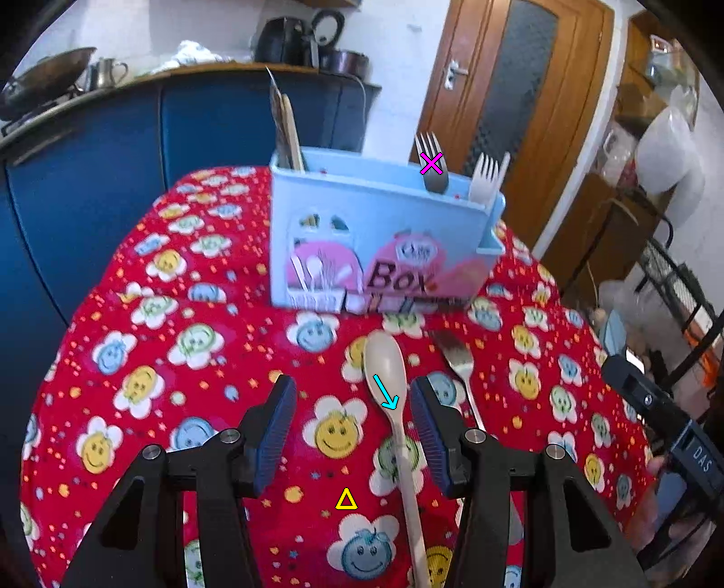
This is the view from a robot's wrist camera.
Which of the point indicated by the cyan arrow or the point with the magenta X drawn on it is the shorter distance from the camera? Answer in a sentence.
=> The point indicated by the cyan arrow is the nearer one.
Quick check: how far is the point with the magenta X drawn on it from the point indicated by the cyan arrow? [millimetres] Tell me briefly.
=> About 187 millimetres.
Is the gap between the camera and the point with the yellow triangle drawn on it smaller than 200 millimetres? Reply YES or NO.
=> YES.
